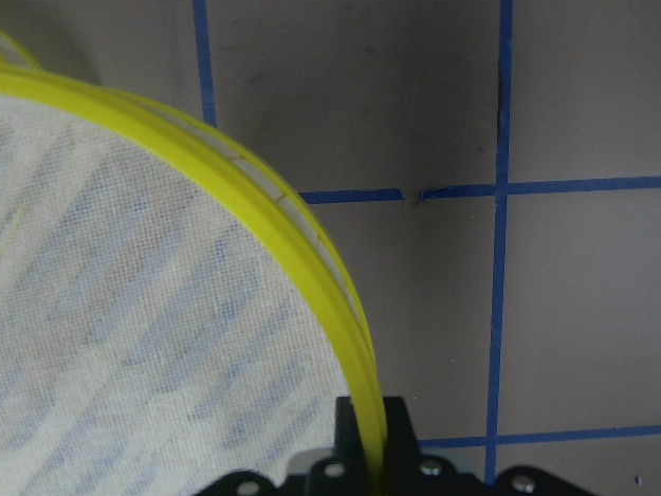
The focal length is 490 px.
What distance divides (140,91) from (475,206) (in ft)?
0.947

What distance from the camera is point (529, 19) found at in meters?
0.379

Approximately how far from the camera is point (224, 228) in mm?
141

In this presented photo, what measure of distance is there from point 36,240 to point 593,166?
409mm

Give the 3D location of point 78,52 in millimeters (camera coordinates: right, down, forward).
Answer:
(-195, -152, 378)

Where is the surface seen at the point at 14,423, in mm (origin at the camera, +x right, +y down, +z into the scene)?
(-106, 59, 165)

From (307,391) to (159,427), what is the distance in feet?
0.171

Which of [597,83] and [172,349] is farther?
[597,83]

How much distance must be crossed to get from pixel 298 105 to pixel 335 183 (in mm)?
69

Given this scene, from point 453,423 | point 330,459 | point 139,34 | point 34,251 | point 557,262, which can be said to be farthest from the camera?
point 453,423

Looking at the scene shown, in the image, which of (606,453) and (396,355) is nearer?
(396,355)

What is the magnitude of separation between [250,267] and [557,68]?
1.161 feet

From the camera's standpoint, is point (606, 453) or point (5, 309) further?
point (606, 453)

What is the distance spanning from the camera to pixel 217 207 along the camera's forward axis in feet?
0.458

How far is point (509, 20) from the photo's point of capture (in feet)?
1.243

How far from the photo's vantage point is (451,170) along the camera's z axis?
405mm

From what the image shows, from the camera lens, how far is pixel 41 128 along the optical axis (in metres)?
0.134

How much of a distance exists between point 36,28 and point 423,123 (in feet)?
1.015

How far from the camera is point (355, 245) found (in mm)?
419

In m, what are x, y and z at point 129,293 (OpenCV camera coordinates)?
(-0.062, 0.014, 0.152)

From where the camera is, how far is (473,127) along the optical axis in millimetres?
398

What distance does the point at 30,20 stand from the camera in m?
0.372

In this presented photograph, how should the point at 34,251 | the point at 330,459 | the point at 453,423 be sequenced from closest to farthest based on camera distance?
1. the point at 330,459
2. the point at 34,251
3. the point at 453,423
